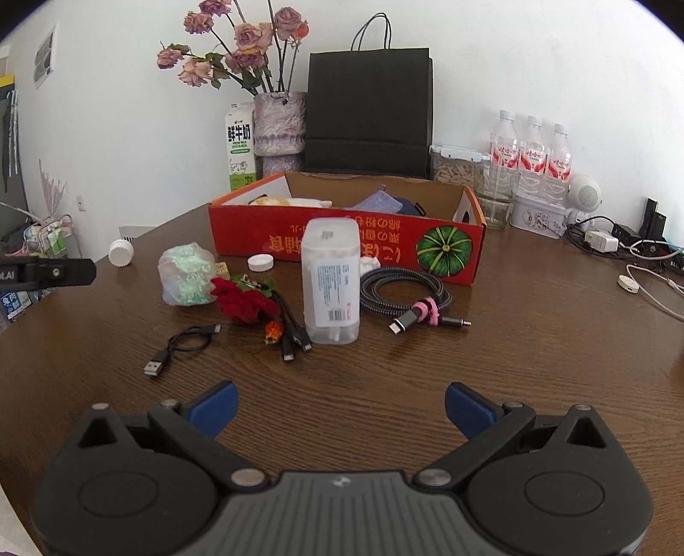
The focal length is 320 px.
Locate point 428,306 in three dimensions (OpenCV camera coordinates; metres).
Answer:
(0.072, -0.002, 0.262)

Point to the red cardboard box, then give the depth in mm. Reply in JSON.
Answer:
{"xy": [278, 230], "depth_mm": 353}

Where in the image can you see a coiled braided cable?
(403,294)

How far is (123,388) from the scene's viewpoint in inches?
7.88

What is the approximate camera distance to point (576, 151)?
49.3cm

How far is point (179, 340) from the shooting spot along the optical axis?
25.2cm

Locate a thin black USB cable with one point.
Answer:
[184,346]

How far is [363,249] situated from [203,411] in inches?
10.66

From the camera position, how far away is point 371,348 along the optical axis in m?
0.247

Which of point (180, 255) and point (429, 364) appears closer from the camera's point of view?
point (429, 364)

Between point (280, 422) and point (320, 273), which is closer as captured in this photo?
point (280, 422)

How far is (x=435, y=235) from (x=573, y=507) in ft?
0.971

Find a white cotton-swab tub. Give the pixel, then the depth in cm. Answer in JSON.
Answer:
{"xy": [331, 280], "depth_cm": 21.8}

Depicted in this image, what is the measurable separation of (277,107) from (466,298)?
21.75 inches

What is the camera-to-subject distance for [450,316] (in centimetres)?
28.3

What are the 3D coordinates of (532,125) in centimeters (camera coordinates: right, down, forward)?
(38.7, -37.7, 48.6)

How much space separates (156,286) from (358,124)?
47.2 centimetres

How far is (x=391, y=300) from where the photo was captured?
30.3 centimetres

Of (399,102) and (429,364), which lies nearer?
(429,364)

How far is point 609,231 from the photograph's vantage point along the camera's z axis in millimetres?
529

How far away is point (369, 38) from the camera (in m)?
0.515
